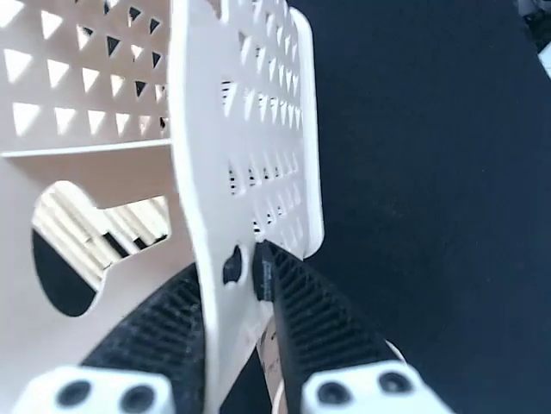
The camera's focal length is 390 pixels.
the surface at x=535, y=207 depth from viewpoint: 305 millimeters.
depth gap the surface at x=523, y=200 vs the surface at x=83, y=212: 76 millimeters.
the surface at x=71, y=277 observed depth: 228 millimeters.
the surface at x=409, y=23 z-depth: 267 millimeters.
the surface at x=440, y=52 distance from lens: 274 millimeters.
the surface at x=396, y=62 camera distance: 267 millimeters.
point-to-point distance the surface at x=409, y=23–the surface at x=523, y=200: 160 millimeters.
